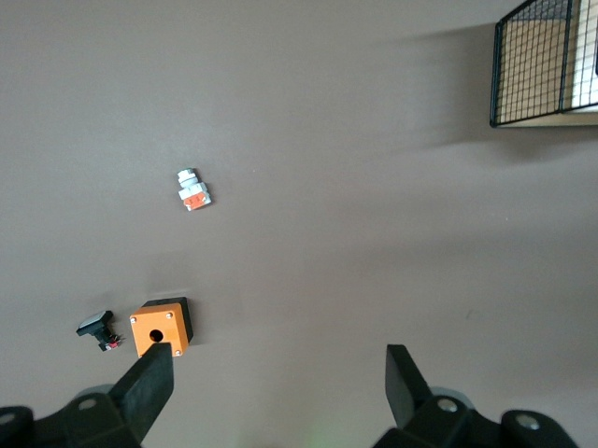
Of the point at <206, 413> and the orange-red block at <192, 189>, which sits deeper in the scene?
the point at <206, 413>
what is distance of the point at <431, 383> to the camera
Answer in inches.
25.9 inches
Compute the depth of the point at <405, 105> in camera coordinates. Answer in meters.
0.573 meters
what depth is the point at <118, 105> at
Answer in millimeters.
567 millimeters
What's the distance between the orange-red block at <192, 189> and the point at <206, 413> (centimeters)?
41.4 centimeters
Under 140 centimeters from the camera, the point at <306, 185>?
yes
